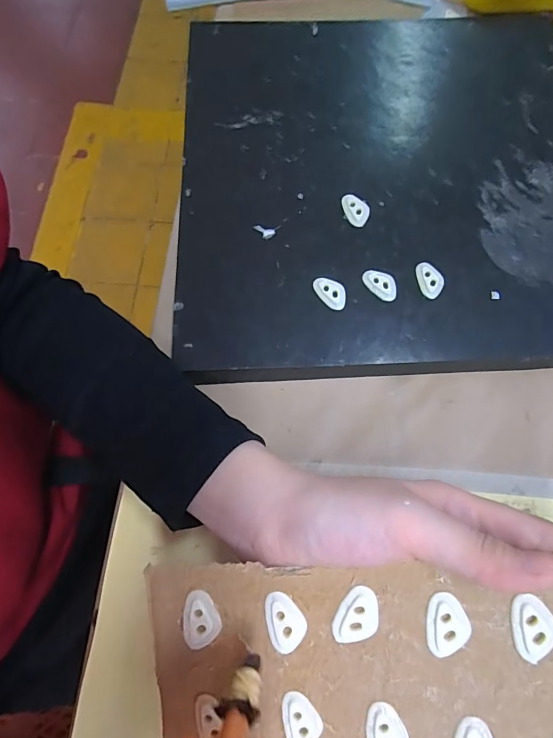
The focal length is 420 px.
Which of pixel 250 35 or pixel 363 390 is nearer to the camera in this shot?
pixel 363 390

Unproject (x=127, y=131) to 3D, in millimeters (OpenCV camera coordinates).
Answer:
(-414, -670, 1195)

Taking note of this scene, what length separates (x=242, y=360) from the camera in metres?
0.268

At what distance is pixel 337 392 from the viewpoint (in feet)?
0.927

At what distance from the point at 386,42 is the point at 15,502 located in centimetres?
43.1

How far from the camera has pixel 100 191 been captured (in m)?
1.142

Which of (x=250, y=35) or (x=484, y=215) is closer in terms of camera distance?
(x=484, y=215)

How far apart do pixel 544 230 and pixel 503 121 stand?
0.094 metres

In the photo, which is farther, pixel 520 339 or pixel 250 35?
pixel 250 35

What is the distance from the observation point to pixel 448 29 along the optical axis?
325 millimetres

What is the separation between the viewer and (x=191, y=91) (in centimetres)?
31.6

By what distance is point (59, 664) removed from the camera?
0.368 metres

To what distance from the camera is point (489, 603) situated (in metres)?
0.160

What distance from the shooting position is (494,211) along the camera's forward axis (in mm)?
283

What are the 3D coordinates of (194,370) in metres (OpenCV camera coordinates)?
(-0.051, 0.000, 0.270)

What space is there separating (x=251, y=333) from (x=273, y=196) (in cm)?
10.2

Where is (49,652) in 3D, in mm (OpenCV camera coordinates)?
(-186, 233, 365)

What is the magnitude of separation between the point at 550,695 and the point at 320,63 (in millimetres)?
409

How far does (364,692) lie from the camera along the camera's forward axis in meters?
0.175

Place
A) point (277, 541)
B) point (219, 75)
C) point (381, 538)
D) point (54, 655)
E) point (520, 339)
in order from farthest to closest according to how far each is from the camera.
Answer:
point (54, 655) → point (219, 75) → point (520, 339) → point (277, 541) → point (381, 538)

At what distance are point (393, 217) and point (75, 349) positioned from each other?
9.01 inches

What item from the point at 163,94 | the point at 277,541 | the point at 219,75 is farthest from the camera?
the point at 163,94

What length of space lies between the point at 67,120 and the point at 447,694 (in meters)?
1.472
